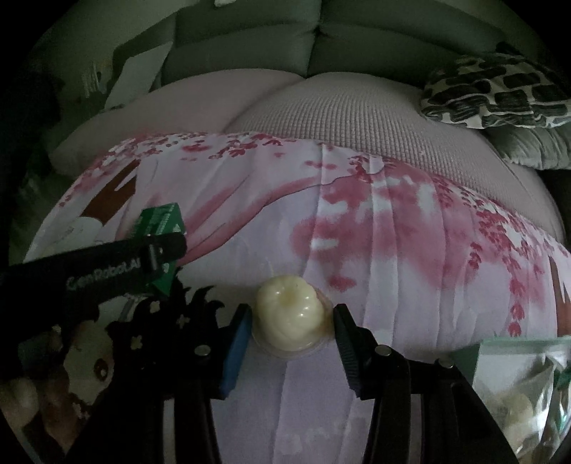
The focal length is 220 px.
<question>please estimate depth for the point at column 375, row 202
Give it in cm. No need to be exact. Don't use digits.</question>
<answer>seventeen centimetres</answer>
<question>please estimate depth for the point at column 244, row 81
Give it in cm. No need to be exact. Don't use digits.</question>
<answer>forty-nine centimetres</answer>
<question>please estimate depth for the point at column 263, row 413
Give it in cm. No need to be exact. Don't use digits.</question>
<answer>ten centimetres</answer>
